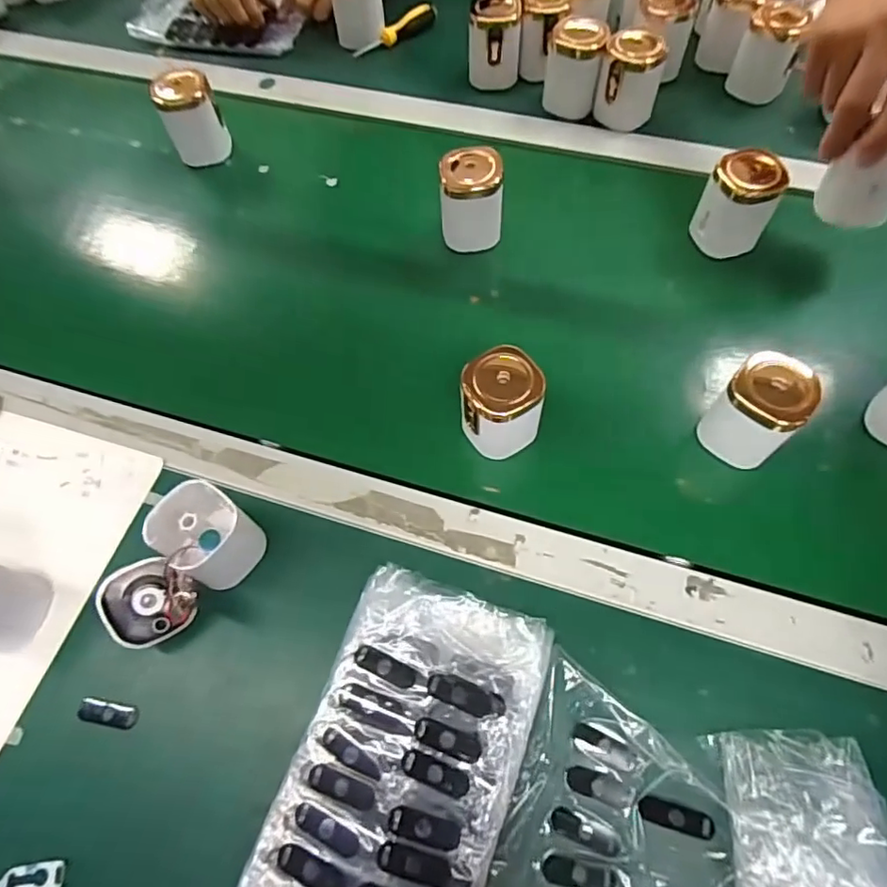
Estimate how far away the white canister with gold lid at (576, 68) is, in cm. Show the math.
Edges: (587, 17), (562, 120)
Actual size ≈ 11.0 cm
Apparent size = √((587 − 562)² + (120 − 17)²) = 106 px
Focal length ≈ 580 px
Depth = focal length × actual size ÷ apparent size = 580 × 11.0 ÷ 106 = 60.2 cm
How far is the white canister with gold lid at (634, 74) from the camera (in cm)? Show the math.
Edges: (641, 29), (614, 131)
Actual size ≈ 10.9 cm
Apparent size = √((641 − 614)² + (131 − 29)²) = 106 px
Depth = focal length × actual size ÷ apparent size = 580 × 10.9 ÷ 106 = 59.6 cm
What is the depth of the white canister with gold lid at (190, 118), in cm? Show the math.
Edges: (170, 71), (214, 166)
Actual size ≈ 10.8 cm
Apparent size = √((214 − 170)² + (166 − 71)²) = 105 px
Depth = focal length × actual size ÷ apparent size = 580 × 10.8 ÷ 105 = 59.7 cm
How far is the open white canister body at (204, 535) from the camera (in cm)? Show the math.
Edges: (159, 499), (253, 570)
Actual size ≈ 8.2 cm
Apparent size = √((253 − 159)² + (570 − 499)²) = 118 px
Depth = focal length × actual size ÷ apparent size = 580 × 8.2 ÷ 118 = 40.3 cm
